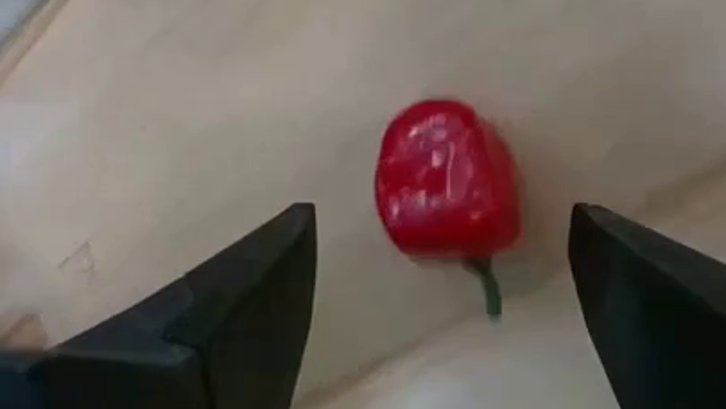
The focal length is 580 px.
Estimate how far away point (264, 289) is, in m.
0.075
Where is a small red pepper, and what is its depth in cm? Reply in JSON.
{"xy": [445, 173], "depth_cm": 11.4}
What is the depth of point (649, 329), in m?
0.079
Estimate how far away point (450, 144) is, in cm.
11.5
